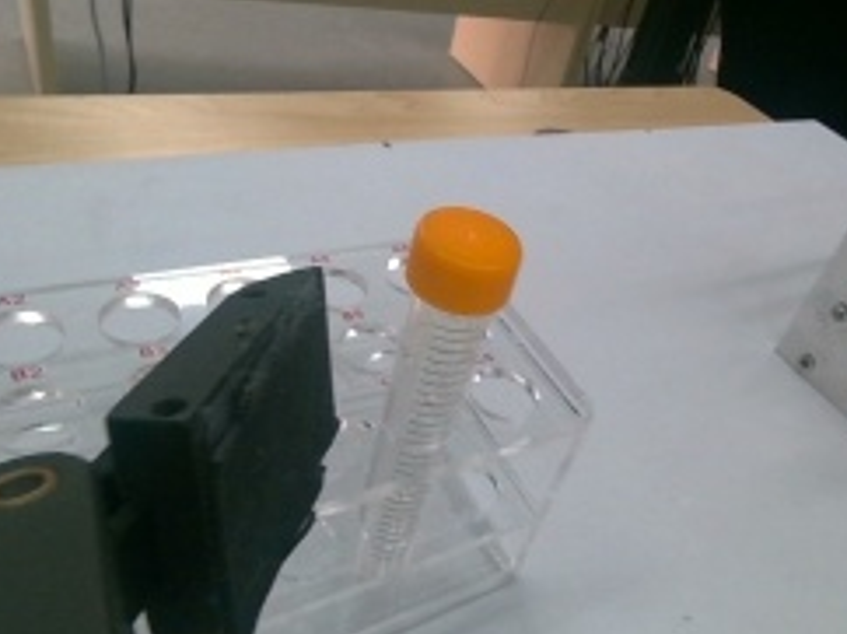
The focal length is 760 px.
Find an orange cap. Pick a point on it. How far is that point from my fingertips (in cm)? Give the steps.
Where the fingertips would meet: at (584, 317), depth ≈ 11.2 cm
Orange cap: at (463, 246), depth ≈ 13.9 cm
Forward = object depth - fingertip depth = 13.9 - 11.2 = 2.7 cm
Right of the fingertips ≈ -2.0 cm
Down from the fingertips ≈ -1.2 cm
Straight-line distance = sqrt(forward^2 + right^2 + down^2) = sqrt(2.7^2 + (-2.0)^2 + (-1.2)^2) = 3.6 cm
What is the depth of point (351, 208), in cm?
35.8
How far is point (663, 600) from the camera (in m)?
0.236
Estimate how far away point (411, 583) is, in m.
0.218
